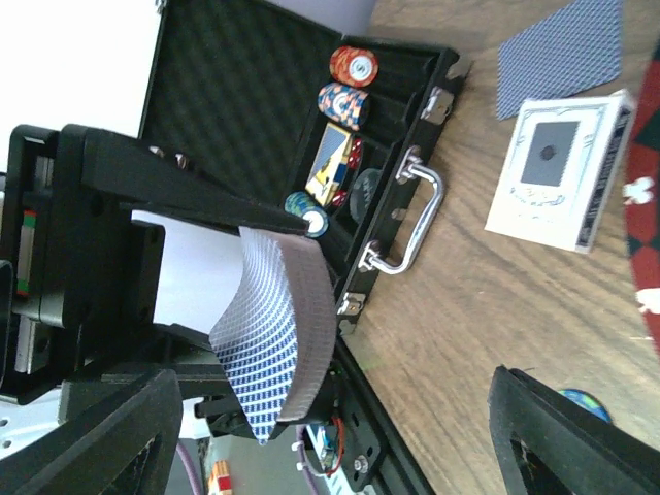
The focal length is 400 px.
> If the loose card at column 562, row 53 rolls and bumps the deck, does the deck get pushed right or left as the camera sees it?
Left.
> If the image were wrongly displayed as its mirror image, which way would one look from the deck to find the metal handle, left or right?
Left.
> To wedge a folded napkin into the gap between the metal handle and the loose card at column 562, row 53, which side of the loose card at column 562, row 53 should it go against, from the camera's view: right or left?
Left.
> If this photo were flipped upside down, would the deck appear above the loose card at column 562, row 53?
Yes.
